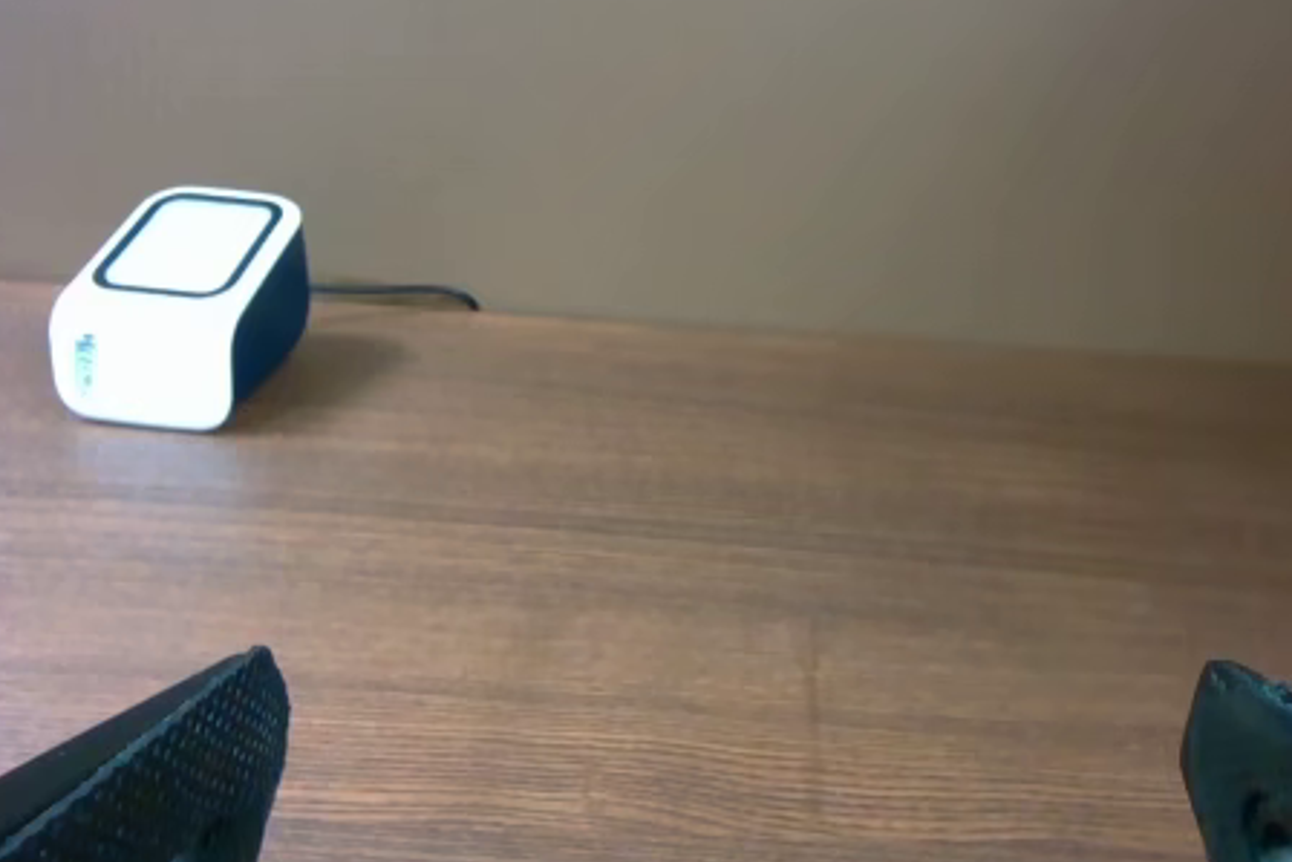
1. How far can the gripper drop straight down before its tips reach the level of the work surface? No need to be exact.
187 millimeters
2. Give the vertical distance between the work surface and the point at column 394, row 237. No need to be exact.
46 millimeters
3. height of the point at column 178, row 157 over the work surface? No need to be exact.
88 millimeters
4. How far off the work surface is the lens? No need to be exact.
259 millimeters
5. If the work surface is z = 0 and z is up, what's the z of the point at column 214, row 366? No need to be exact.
37 millimeters
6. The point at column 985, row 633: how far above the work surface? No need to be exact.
0 millimeters
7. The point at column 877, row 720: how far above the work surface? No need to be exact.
0 millimeters
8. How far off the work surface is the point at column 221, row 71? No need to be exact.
143 millimeters
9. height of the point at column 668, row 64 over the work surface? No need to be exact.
171 millimeters
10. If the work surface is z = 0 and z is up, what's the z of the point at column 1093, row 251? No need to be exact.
77 millimeters
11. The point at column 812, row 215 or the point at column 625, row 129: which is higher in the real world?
the point at column 625, row 129
